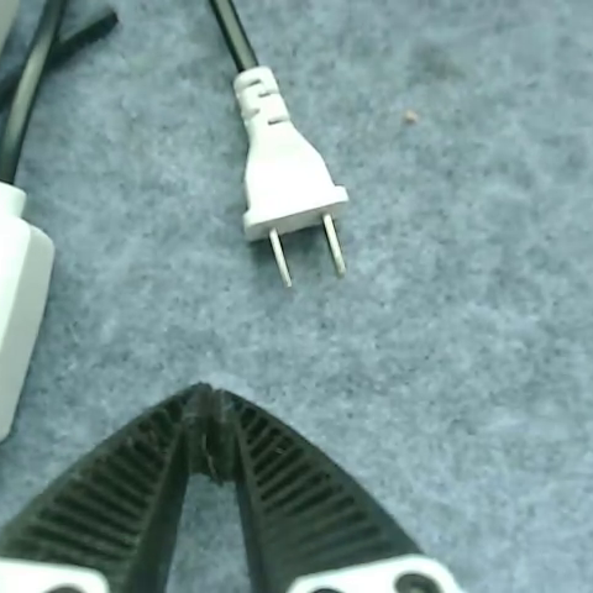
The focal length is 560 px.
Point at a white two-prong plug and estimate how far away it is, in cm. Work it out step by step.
Location: (294, 194)
Endpoints: (245, 178), (329, 172)
Size in pixels = √((329 - 245)² + (178 - 172)²) = 84 px
Actual size ≈ 1.9 cm
Depth = focal length × actual size / size in pixels = 560 × 1.9 / 84 = 12.7 cm
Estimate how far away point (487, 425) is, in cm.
13.1
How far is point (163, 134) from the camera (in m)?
0.136
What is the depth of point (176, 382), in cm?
12.9
